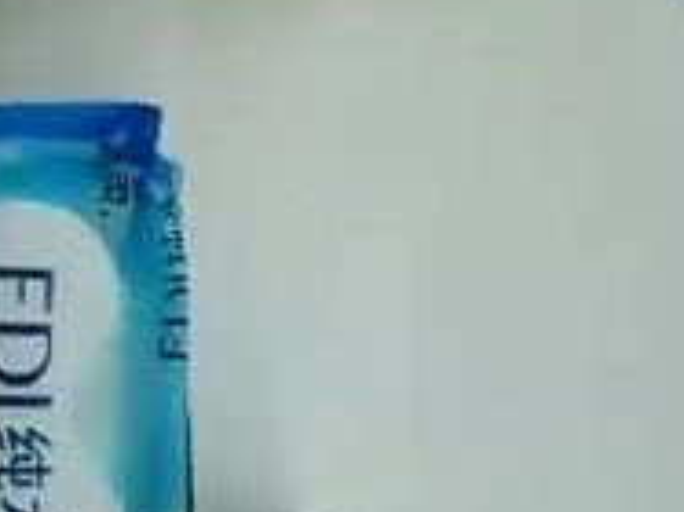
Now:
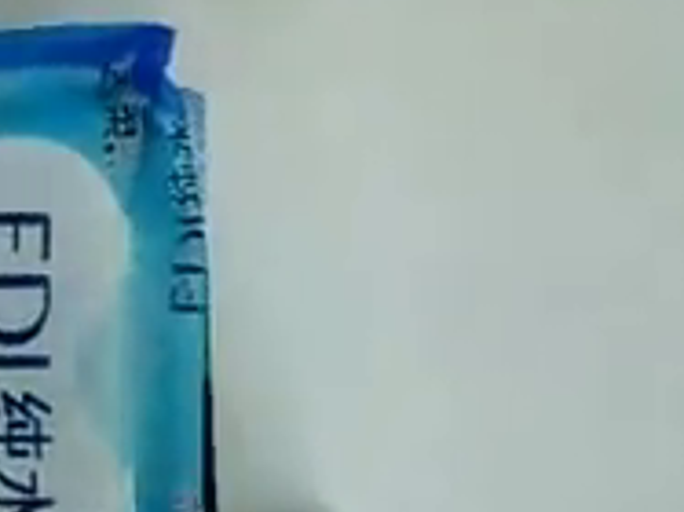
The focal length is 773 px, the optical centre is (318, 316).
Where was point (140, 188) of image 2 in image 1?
[132, 248]
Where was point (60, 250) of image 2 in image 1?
[61, 302]
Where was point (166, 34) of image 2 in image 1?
[155, 112]
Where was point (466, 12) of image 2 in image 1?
[415, 94]
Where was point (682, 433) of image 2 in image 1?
[613, 470]
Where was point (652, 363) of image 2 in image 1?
[585, 408]
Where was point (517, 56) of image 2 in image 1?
[460, 134]
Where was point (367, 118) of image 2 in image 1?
[327, 190]
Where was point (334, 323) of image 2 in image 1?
[298, 374]
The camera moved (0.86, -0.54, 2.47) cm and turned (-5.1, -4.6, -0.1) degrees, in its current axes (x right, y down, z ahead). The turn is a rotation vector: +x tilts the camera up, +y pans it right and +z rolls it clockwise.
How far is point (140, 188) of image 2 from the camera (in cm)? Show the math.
In image 1: (132, 248)
Lens distortion: small
Corrected for the turn = (132, 248) rotated by (5.1, 4.6, 0.1) degrees = (195, 179)
Parallax in x = 195 - 140 = 55 px
Pixels from centre = 195 - 318 = -123 px
Depth = (focal length × move right - pixels from centre × move ahead) / parallax = (773 × 0.86 - (-123) × 2.47) / 55 = (664.78 - (-303.81)) / 55 = 968.59 / 55 = 17.6 cm
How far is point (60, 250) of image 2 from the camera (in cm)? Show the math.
In image 1: (61, 302)
Lens distortion: too large to triangulate
Depth by eye ≈ 16.7 cm
